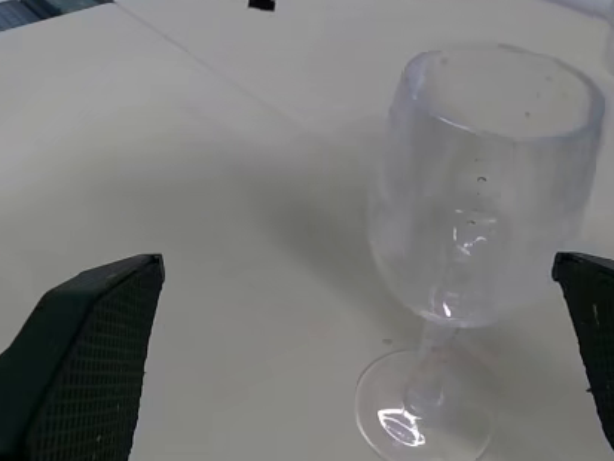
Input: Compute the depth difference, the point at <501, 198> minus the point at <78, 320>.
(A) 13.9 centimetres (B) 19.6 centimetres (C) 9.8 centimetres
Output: (C)
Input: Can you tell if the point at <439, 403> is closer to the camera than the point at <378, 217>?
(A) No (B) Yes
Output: (A)
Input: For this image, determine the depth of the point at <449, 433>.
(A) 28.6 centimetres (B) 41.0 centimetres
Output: (A)
